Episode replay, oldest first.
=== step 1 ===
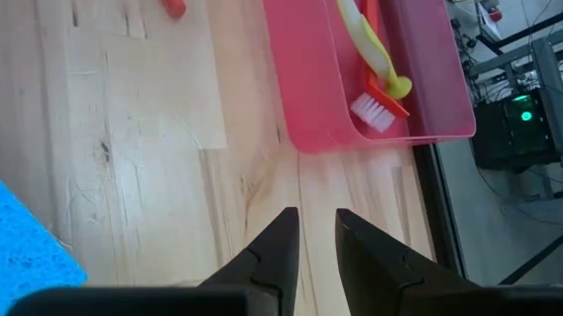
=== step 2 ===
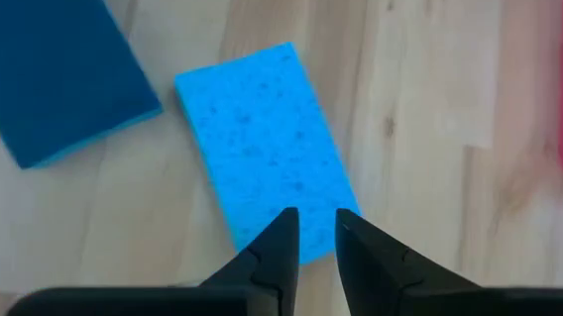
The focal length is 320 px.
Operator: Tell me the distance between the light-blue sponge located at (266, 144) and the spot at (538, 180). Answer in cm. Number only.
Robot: 18.7
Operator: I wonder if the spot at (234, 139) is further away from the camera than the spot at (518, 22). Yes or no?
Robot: no
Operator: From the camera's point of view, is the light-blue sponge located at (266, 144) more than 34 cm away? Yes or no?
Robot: no
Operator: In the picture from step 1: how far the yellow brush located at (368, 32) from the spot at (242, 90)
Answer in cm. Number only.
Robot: 12.9
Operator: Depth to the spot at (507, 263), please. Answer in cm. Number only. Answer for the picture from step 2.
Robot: 20.4
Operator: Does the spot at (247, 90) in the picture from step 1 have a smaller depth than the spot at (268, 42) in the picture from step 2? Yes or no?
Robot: no
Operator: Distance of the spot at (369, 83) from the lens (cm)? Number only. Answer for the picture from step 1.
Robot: 29.4
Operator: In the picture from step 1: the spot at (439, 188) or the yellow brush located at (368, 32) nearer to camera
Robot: yellow brush located at (368, 32)
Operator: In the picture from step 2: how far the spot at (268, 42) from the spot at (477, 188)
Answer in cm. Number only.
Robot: 16.0
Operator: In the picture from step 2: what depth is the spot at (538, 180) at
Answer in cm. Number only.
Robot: 21.2
